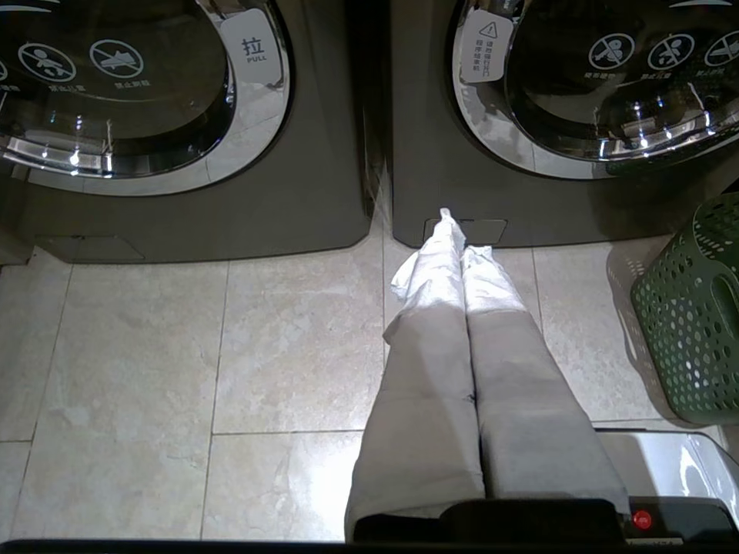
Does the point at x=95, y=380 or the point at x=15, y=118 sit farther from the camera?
The point at x=95, y=380

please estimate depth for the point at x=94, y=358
1086 millimeters

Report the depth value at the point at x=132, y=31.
577 millimeters

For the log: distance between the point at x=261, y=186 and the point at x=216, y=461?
537 millimeters

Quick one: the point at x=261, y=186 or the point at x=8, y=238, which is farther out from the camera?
The point at x=8, y=238

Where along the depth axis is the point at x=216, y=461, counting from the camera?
997 millimeters

